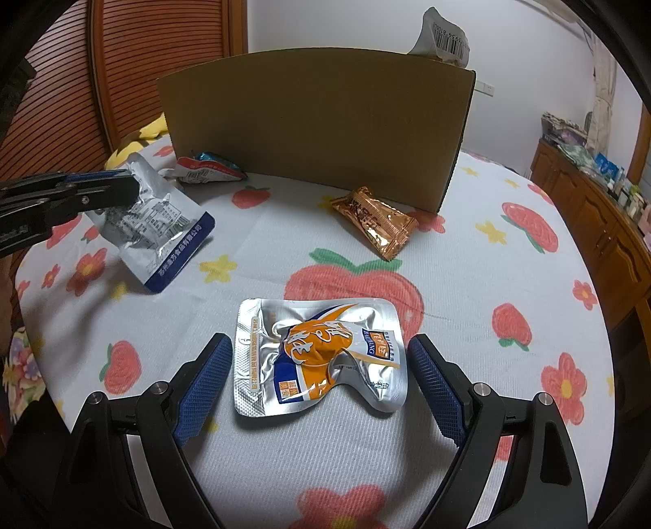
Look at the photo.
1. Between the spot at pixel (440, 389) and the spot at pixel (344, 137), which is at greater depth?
The spot at pixel (344, 137), I'd say.
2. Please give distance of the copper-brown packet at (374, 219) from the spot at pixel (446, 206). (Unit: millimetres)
My estimate is 91 millimetres.
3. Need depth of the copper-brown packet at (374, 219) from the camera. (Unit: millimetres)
It's roughly 163 millimetres from the lens.
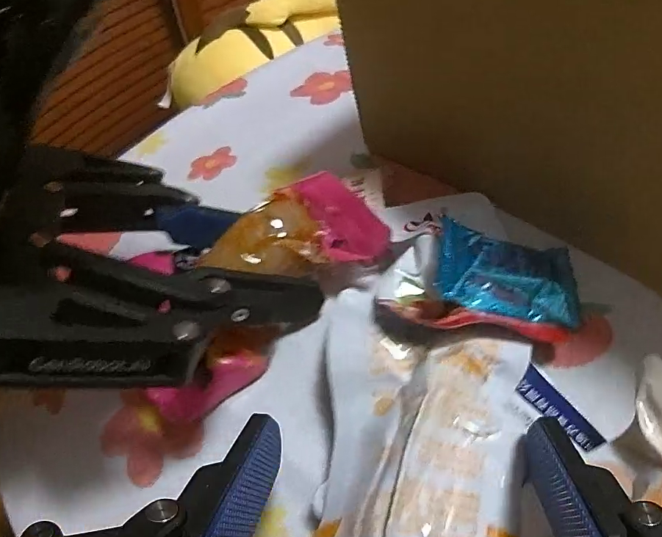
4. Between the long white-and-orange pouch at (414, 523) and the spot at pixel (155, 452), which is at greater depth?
The spot at pixel (155, 452), I'd say.
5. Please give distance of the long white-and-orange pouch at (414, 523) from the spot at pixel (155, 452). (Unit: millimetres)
My estimate is 114 millimetres.
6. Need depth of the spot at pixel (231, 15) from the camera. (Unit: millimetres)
It's roughly 566 millimetres from the lens.
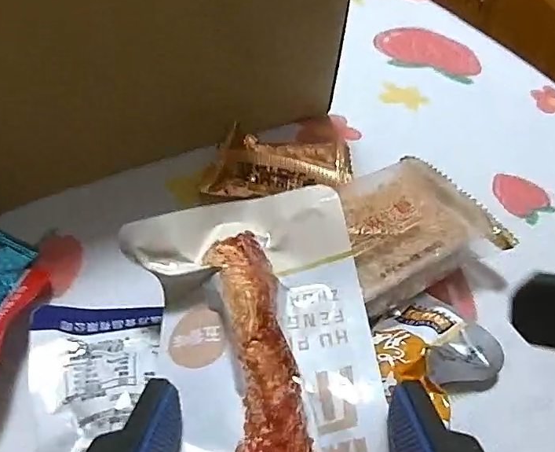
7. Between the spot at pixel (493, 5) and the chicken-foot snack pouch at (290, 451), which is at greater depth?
The spot at pixel (493, 5), I'd say.
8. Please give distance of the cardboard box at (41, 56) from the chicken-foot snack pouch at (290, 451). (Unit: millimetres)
My estimate is 160 millimetres.
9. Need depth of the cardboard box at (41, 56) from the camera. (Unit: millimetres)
It's roughly 160 millimetres from the lens.
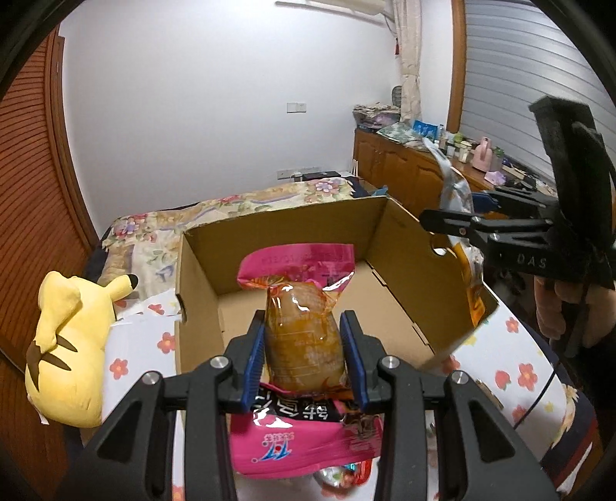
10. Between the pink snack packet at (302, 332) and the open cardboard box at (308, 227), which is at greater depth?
The open cardboard box, I'd say.
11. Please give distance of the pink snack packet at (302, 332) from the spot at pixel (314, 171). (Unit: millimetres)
My estimate is 2176 millimetres.
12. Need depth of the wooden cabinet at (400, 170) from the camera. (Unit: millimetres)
It's roughly 1600 millimetres from the lens.
